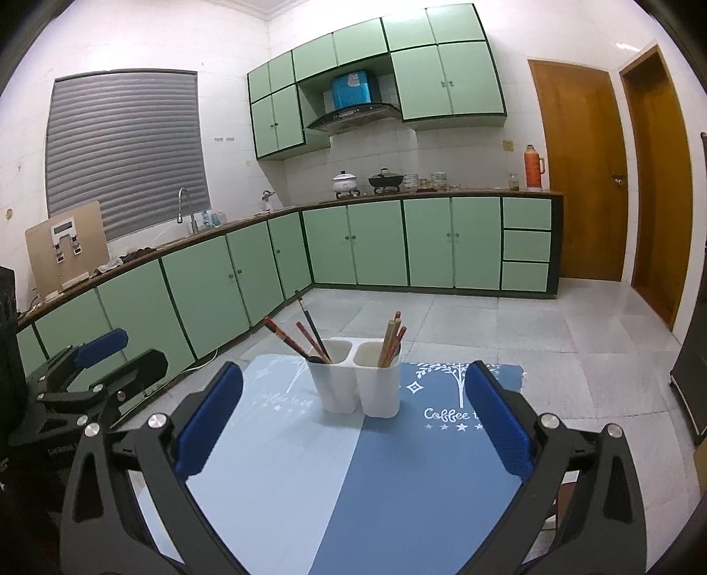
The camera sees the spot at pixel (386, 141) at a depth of 2.27m.
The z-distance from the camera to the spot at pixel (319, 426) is 0.43m.
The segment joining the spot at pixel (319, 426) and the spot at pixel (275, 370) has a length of 0.21m.
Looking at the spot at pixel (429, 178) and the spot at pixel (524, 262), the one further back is the spot at pixel (429, 178).
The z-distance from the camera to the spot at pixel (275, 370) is 0.60m.
